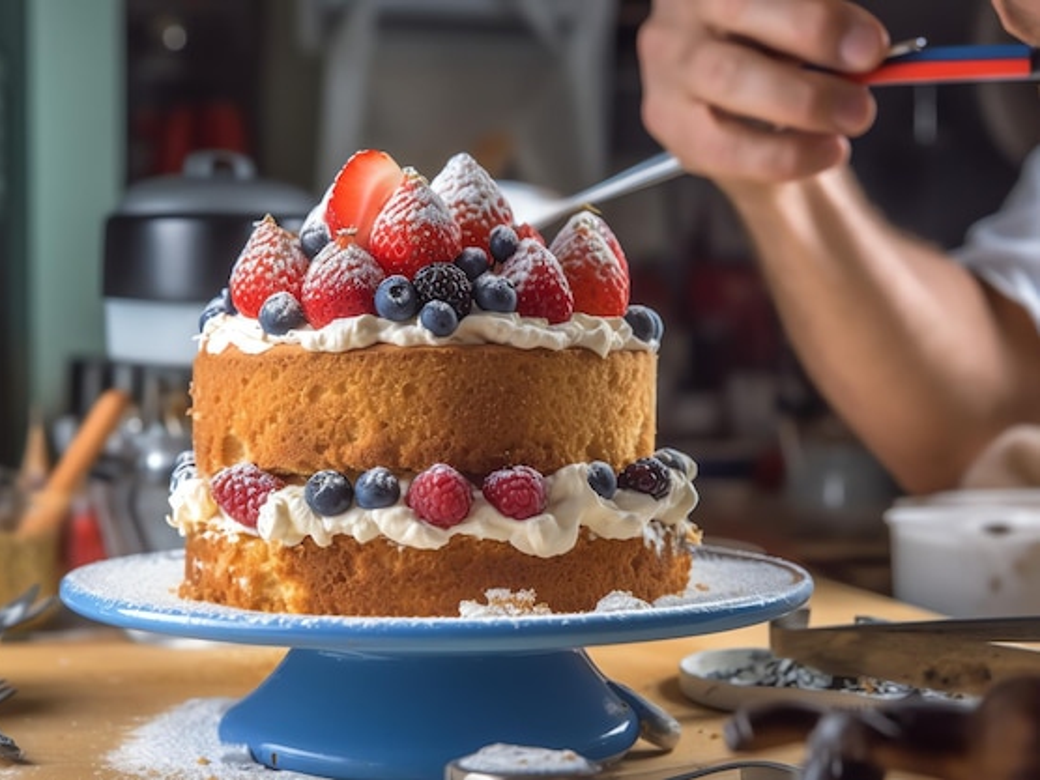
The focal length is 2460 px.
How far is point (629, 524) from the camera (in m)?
0.85
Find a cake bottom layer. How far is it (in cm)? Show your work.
Location: (423, 573)
Edge pixels: (184, 580), (689, 573)
Apparent size = sqrt((689 - 184)^2 + (580 - 573)^2) = 505 px
True size: about 17.2 cm
Distance from the camera = focal length * true size / apparent size = 2460 * 17.2 / 505 = 83.8 cm
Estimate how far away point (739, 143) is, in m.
1.18
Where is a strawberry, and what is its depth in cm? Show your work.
Location: (414, 229)
Edge pixels: (403, 275), (423, 176)
Apparent size = sqrt((423 - 403)^2 + (275 - 176)^2) = 101 px
True size: about 3.5 cm
Distance from the camera = focal length * true size / apparent size = 2460 * 3.5 / 101 = 85.2 cm
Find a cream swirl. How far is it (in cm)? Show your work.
Location: (481, 519)
Edge pixels: (167, 519), (687, 515)
Apparent size = sqrt((687 - 167)^2 + (519 - 515)^2) = 520 px
True size: about 17.7 cm
Distance from the camera = focal length * true size / apparent size = 2460 * 17.7 / 520 = 83.7 cm
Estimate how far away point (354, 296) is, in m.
0.84
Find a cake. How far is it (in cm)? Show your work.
Location: (427, 412)
Edge pixels: (191, 386), (693, 461)
Apparent size = sqrt((693 - 191)^2 + (461 - 386)^2) = 508 px
True size: about 17.4 cm
Distance from the camera = focal length * true size / apparent size = 2460 * 17.4 / 508 = 84.3 cm
